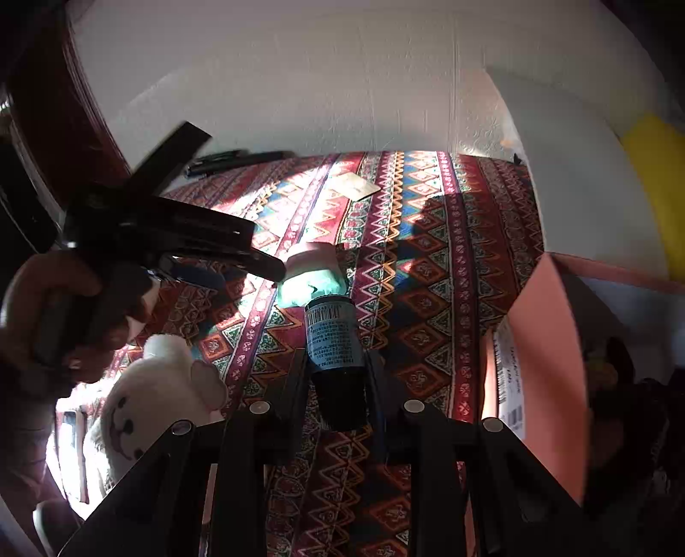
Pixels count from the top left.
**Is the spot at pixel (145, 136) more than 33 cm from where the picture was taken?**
yep

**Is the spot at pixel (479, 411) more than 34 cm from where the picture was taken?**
nope

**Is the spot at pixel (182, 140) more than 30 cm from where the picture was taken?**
nope

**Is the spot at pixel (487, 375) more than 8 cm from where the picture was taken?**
yep

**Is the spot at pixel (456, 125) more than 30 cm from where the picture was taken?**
yep

